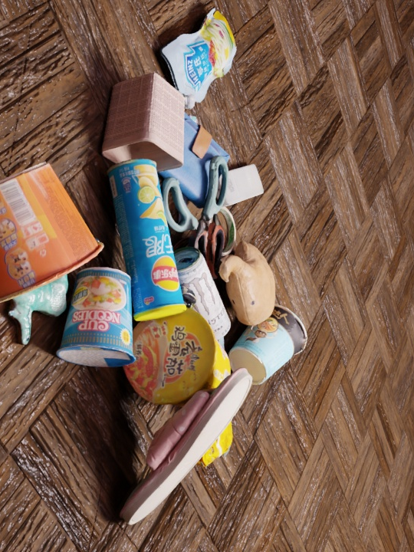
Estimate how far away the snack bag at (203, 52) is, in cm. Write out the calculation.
Edges: (172, 81), (233, 33)
Actual size parallel to the image plane ≈ 12.8 cm
Size in pixels = √((233 - 172)² + (81 - 33)²) = 78 px
Focal length ≈ 700 px
Distance = focal length × actual size / size in pixels = 700 × 12.8 / 78 = 114.9 cm
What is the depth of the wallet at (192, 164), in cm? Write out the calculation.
Edges: (188, 115), (200, 208)
Actual size parallel to the image plane ≈ 14.5 cm
Size in pixels = √((200 - 188)² + (208 - 115)²) = 94 px
Distance = focal length × actual size / size in pixels = 700 × 14.5 / 94 = 108.0 cm
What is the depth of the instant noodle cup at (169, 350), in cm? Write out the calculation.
Edges: (172, 316), (172, 404)
Actual size parallel to the image plane ≈ 12.6 cm
Size in pixels = 404 - 316 = 88 px
Distance = focal length × actual size / size in pixels = 700 × 12.6 / 88 = 100.2 cm
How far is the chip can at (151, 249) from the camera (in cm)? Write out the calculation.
Edges: (132, 159), (160, 318)
Actual size parallel to the image plane ≈ 21.8 cm
Size in pixels = √((160 - 132)² + (318 - 159)²) = 161 px
Distance = focal length × actual size / size in pixels = 700 × 21.8 / 161 = 94.8 cm
